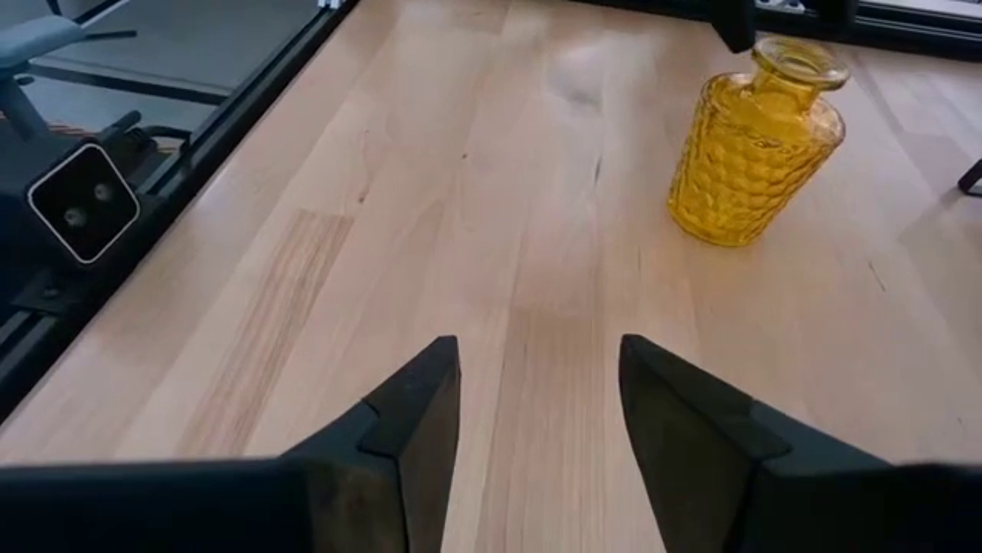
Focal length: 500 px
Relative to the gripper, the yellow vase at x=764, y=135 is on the right.
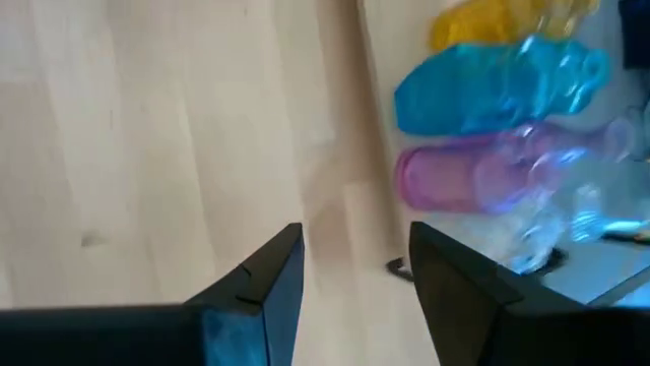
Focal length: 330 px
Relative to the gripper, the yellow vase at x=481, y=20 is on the right.
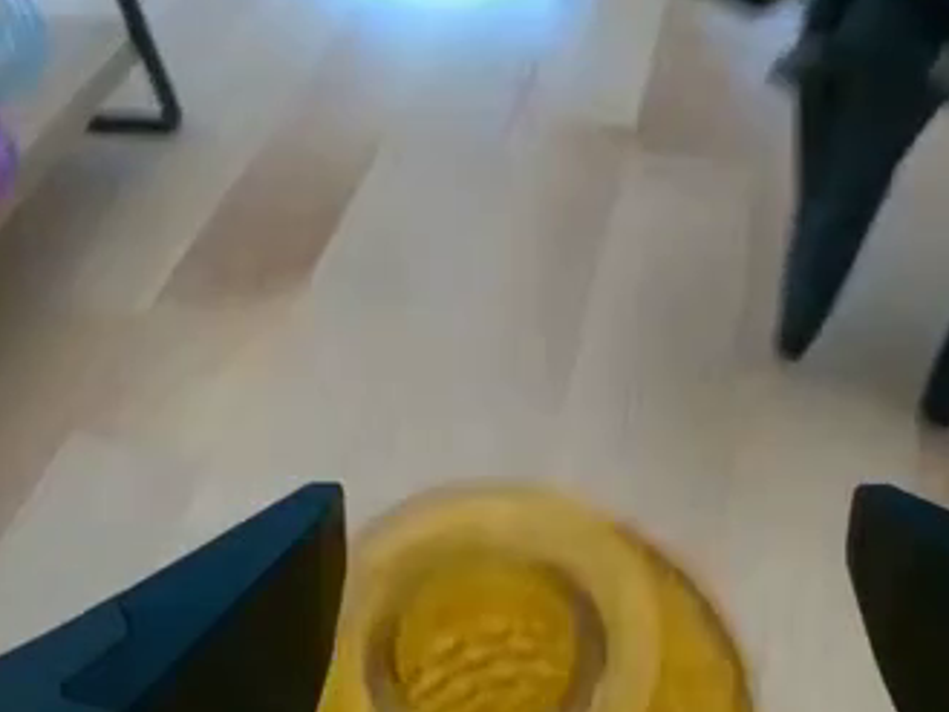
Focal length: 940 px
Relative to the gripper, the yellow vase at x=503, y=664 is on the left.
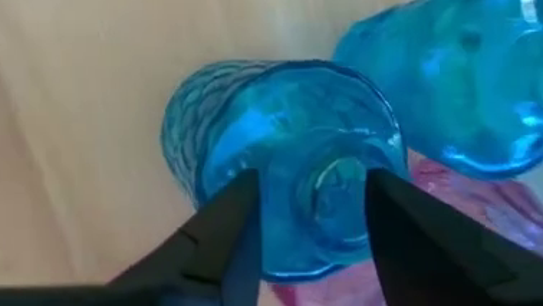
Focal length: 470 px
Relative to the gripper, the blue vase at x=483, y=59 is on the right.
